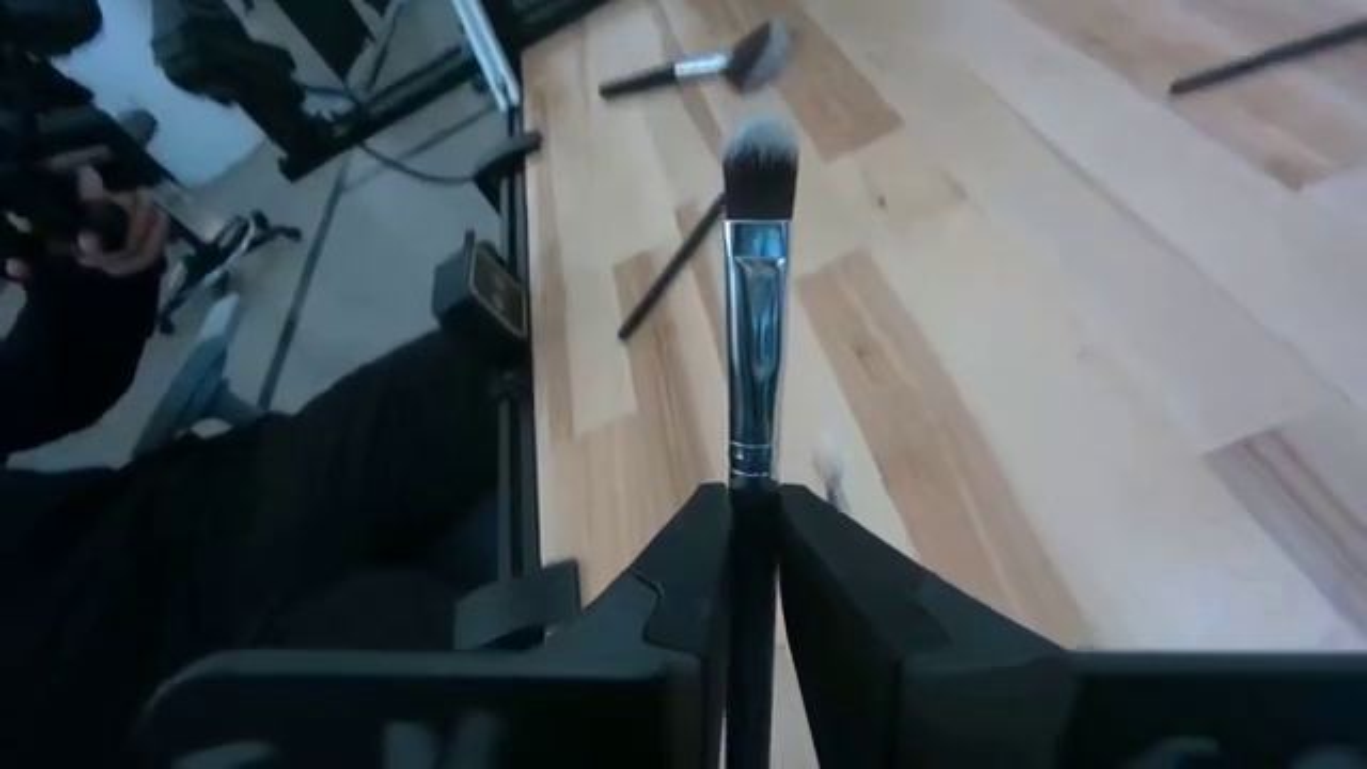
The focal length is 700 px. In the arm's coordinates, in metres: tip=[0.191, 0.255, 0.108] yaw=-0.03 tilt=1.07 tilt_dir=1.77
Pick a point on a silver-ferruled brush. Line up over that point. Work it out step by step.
Silver-ferruled brush: pixel (757, 278)
Spot straight below the gripper: (753, 508)
Gap right in the image ≈ 0.011 m
Gap up in the image ≈ 0.018 m
Image right, in the arm's axes = (cos(yaw), sin(yaw)) = (cos(-0.03), sin(-0.03)) = (1.000, -0.030)
Image up, in the arm's axes = (-sin(yaw), cos(yaw)) = (0.030, 1.000)
Move = gap right · image right + gap up · image up = 0.011 · (1.000, -0.030) + 0.018 · (0.030, 1.000) = (0.012, 0.018) m
Goal = tip + move = (0.191, 0.255) + (0.012, 0.018) = (0.203, 0.273) m
Distance to move = √(0.012² + 0.018²) = 0.022 m
Lined up before moving (within 0.02 m)? 0.022 ≥ 0.02, so no
